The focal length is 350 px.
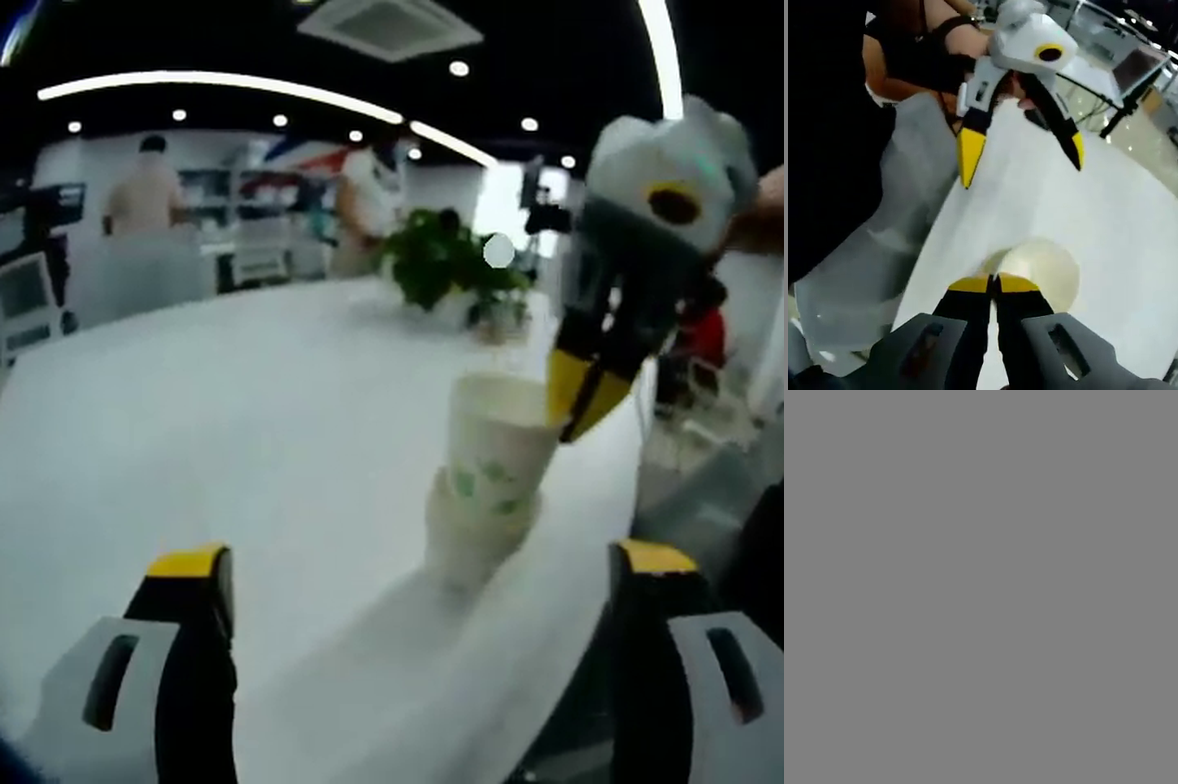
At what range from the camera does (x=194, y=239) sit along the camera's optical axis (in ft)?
3.055

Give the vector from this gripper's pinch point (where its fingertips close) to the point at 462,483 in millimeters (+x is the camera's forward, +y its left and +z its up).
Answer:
(60, -34, 4)

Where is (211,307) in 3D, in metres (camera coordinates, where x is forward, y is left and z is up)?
(0.903, 0.532, 0.248)

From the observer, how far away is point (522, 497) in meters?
0.177

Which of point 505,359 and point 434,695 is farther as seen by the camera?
point 505,359

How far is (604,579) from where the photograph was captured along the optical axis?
0.835 feet

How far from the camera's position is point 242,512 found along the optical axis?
301 mm

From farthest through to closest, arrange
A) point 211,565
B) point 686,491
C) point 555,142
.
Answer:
point 555,142 → point 686,491 → point 211,565

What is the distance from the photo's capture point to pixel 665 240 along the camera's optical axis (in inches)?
4.86

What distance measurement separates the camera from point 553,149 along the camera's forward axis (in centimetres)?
377.5

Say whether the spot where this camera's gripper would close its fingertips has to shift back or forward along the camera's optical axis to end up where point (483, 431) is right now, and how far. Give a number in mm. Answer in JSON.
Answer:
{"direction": "forward", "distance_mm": 41}

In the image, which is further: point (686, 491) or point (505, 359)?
point (505, 359)

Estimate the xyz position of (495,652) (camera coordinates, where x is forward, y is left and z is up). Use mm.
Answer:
(198, -75, -195)

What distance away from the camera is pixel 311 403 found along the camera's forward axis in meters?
0.494

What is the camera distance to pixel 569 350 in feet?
0.532

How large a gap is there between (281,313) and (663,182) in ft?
2.999

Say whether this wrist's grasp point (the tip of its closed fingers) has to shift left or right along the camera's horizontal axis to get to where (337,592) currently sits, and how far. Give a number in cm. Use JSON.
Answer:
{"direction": "left", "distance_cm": 5.0}

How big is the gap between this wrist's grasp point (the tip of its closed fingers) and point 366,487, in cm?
24.0

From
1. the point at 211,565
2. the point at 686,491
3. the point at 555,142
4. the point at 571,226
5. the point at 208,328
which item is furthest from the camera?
the point at 555,142

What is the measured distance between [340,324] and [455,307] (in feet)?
0.948

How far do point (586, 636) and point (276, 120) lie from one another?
6.049 m

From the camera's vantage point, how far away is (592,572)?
10.37 inches

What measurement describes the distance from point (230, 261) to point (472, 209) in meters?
4.103

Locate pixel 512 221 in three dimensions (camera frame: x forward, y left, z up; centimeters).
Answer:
(466.6, -181.0, 264.3)

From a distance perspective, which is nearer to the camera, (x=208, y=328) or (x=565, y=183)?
(x=208, y=328)

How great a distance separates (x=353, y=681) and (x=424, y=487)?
8.71 inches

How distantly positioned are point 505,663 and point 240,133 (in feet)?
19.050
